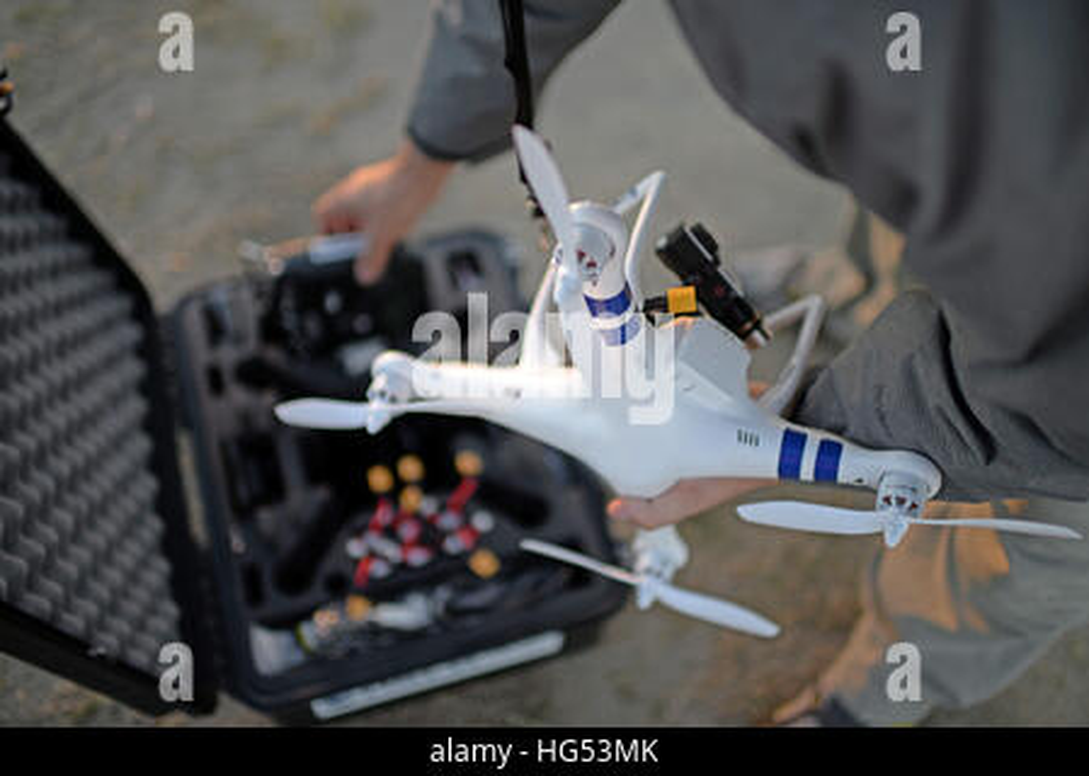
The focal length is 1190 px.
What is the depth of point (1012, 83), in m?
0.542
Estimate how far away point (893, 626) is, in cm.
93.5
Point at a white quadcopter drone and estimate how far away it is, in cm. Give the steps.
Pixel: (619, 425)
Endpoints: (386, 352), (1078, 534)
Apparent span = √((1078 - 386)² + (534 - 352)²) = 716 px
Real span ≈ 43.7 cm
Distance from the camera = focal length · real span / apparent span = 1190 · 43.7 / 716 = 72.6 cm
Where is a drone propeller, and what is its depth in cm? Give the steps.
Pixel: (879, 520)
Endpoints: (738, 512), (1080, 534)
Apparent span = √((1080 - 738)² + (534 - 512)²) = 343 px
Real span ≈ 20.7 cm
Distance from the camera = focal length · real span / apparent span = 1190 · 20.7 / 343 = 71.8 cm
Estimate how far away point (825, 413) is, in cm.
75.4
